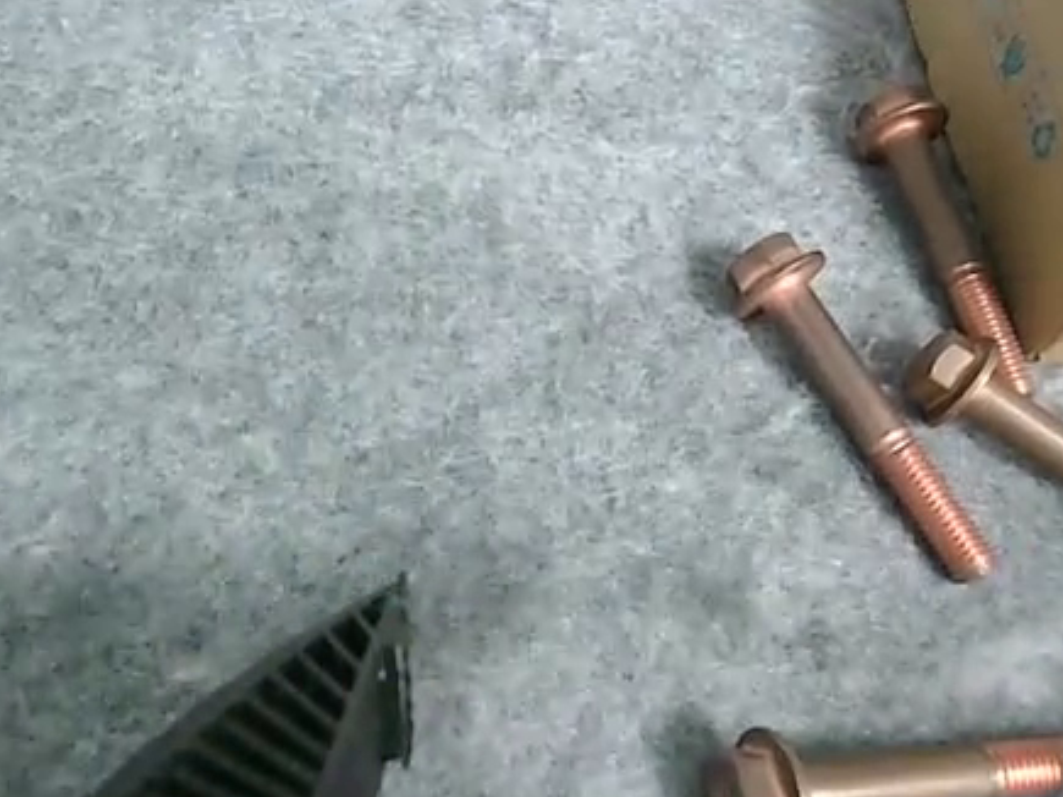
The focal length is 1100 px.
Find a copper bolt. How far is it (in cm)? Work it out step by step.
Position in the image: (775, 272)
Endpoints: (756, 243), (929, 546)
Span in the image = sqrt((929 - 756)**2 + (546 - 243)**2) = 349 px
True span ~ 6.4 cm
Depth = focal length * true span / span in the image = 1100 * 6.4 / 349 = 20.2 cm
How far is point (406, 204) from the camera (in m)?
0.214
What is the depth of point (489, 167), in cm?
22.2
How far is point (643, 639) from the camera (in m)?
0.179
